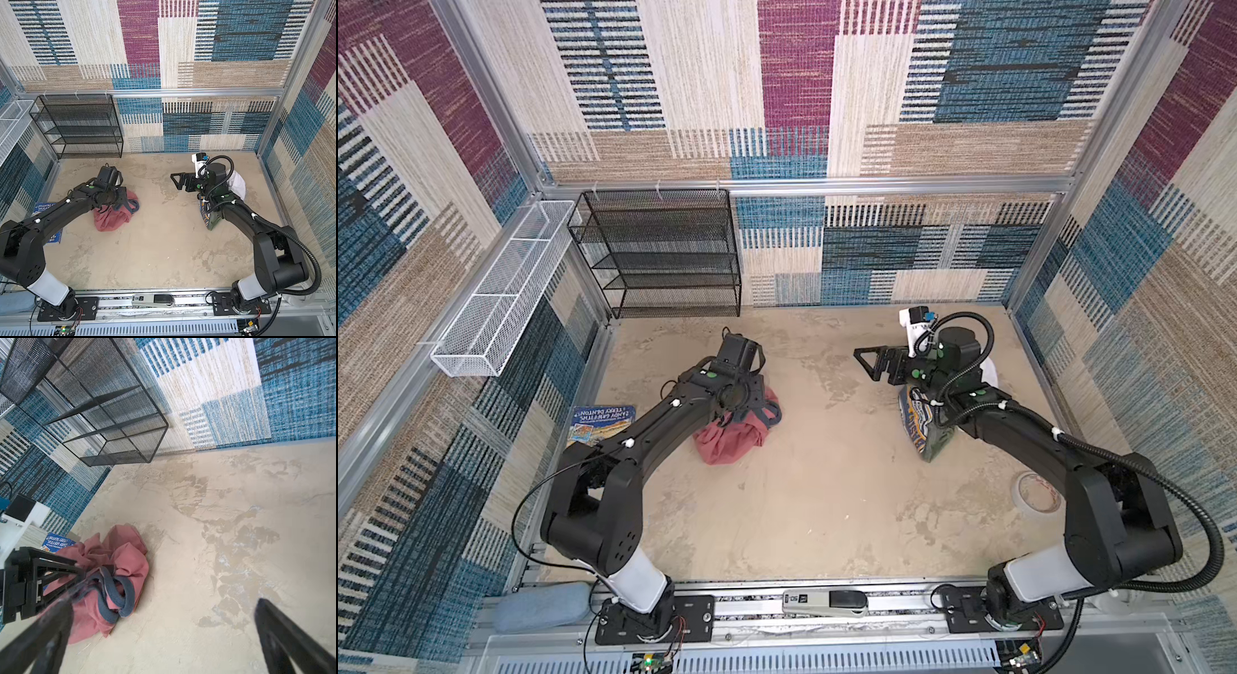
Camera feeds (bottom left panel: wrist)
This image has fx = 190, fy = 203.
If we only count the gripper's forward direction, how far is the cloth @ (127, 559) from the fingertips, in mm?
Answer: The gripper's remaining advance to be level with the cloth @ (127, 559) is 217 mm.
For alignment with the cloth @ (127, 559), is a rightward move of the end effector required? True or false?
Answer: false
